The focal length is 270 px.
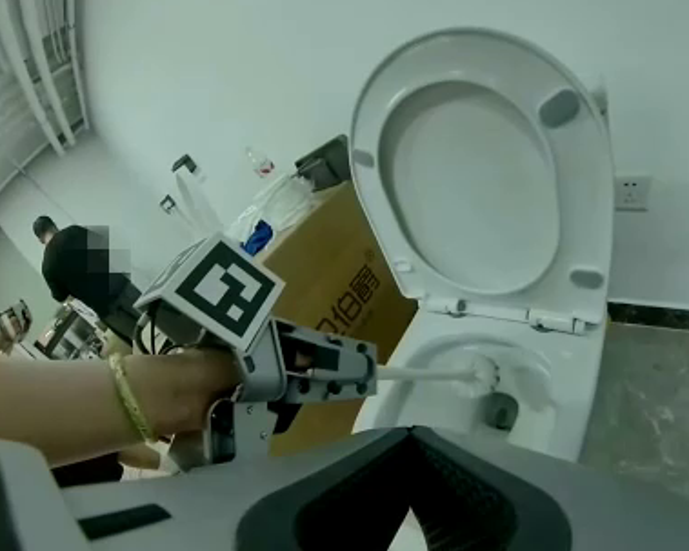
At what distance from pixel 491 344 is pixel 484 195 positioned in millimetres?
289

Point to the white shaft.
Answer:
(422, 368)

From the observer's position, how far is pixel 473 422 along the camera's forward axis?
0.492m

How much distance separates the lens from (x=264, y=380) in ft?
0.614

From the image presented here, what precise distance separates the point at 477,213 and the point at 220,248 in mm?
299

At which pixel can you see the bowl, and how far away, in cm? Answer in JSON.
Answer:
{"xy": [562, 375], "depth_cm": 29.7}

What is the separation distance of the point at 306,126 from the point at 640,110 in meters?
0.834

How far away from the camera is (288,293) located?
58.3 centimetres

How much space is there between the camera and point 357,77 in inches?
23.52

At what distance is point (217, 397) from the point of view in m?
0.196

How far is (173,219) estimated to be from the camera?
2.802 metres

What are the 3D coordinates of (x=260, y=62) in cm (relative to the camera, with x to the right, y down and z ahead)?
(-27.9, -63.4, 73.8)

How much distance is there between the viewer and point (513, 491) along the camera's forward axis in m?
0.049

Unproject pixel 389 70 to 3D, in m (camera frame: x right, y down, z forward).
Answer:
(0.042, -0.245, 0.286)

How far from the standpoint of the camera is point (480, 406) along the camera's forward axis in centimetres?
50.9

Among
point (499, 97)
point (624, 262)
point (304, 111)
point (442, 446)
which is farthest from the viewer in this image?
point (304, 111)

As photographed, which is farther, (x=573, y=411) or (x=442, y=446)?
(x=573, y=411)

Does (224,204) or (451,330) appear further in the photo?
(224,204)

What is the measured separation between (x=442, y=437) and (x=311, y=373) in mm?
156
